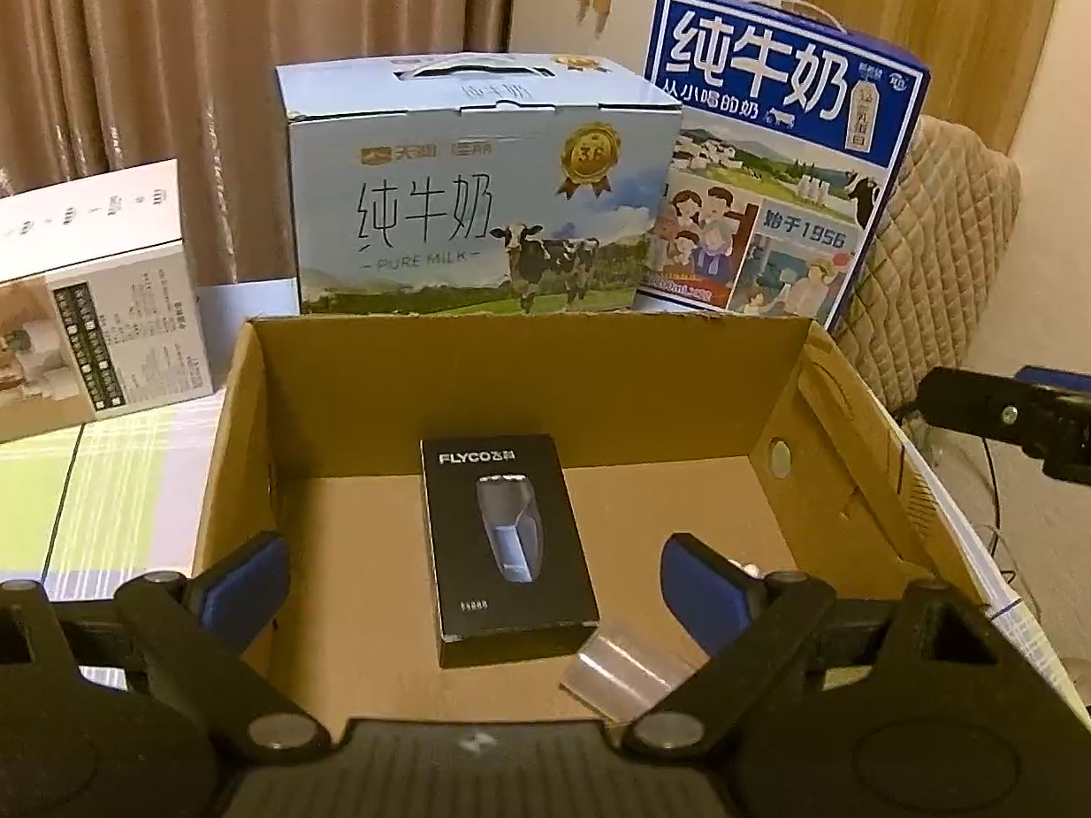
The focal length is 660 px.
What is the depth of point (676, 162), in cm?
50.0
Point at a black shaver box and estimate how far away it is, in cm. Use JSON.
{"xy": [515, 596], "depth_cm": 31.2}
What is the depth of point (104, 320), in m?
0.373
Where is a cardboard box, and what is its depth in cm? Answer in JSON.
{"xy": [466, 181], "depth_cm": 40.8}
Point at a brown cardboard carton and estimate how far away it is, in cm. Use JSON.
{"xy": [781, 461], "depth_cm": 40.5}
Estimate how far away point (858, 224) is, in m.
0.474
